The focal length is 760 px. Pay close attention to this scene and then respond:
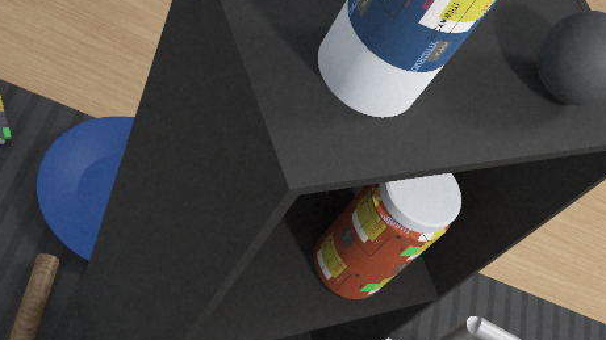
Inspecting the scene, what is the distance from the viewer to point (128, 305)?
66.5cm

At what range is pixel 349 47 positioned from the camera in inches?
15.06

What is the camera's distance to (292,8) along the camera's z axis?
0.43 meters

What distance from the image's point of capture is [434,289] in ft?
2.34

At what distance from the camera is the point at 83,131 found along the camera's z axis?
0.98 meters

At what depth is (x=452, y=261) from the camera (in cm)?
68.7

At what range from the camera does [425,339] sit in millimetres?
1027

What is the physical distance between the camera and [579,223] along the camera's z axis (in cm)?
231.9

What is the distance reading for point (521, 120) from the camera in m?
0.45

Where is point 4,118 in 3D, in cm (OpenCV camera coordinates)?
(-36.0, -6.1, 94.4)
